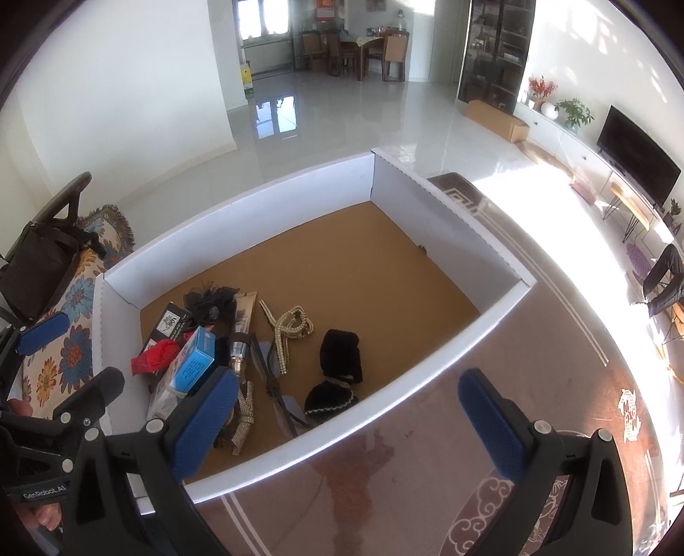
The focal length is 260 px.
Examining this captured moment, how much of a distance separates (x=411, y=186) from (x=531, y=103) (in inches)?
112.81

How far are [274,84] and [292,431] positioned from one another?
4.267m

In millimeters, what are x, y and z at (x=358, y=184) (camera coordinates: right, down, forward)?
(18, -169, 389)

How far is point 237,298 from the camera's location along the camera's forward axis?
1.036 ft

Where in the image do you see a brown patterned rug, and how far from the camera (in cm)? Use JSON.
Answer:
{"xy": [428, 471], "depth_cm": 23.2}

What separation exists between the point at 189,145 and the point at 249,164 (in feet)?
1.673

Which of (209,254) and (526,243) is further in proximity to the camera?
(526,243)

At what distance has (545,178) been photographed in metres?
1.587

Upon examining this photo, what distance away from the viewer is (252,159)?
5.150 feet

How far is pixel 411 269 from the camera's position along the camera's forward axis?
1.184 ft

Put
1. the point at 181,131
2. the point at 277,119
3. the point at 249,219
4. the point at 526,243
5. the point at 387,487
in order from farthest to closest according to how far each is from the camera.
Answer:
the point at 277,119 > the point at 181,131 > the point at 526,243 > the point at 249,219 > the point at 387,487

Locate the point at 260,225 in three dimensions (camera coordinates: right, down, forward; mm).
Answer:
(-124, -96, 352)

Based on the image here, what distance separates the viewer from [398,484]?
0.739 feet

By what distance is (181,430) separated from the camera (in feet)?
0.198

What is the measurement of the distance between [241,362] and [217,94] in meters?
1.871

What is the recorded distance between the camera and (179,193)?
1390 millimetres

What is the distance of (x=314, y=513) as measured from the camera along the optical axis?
20.6cm

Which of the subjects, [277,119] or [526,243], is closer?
[526,243]

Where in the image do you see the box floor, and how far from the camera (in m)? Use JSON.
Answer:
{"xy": [364, 264], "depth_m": 0.365}
